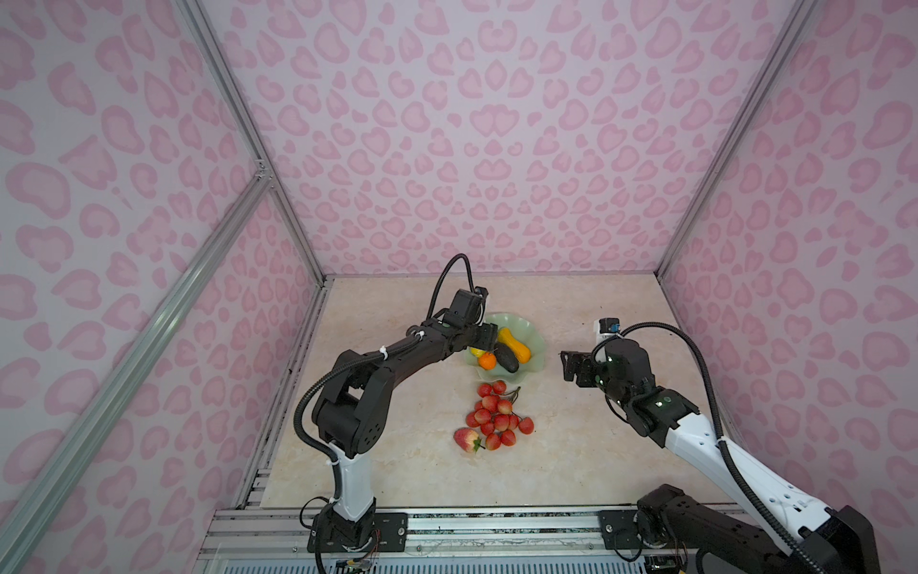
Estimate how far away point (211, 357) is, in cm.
78.1
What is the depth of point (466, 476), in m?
0.823
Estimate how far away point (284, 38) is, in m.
0.758
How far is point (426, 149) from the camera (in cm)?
94.5
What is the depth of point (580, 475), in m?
0.825
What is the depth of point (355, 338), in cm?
109.0
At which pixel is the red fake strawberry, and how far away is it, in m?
(469, 439), 0.834 m
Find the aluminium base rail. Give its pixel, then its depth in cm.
(463, 535), 75.5 cm
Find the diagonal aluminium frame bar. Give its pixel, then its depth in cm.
(212, 245), 74.7 cm
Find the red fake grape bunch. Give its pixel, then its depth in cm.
(493, 414), 86.7 cm
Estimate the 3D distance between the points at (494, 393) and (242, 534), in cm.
62.6
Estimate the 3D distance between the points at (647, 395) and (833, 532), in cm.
25.1
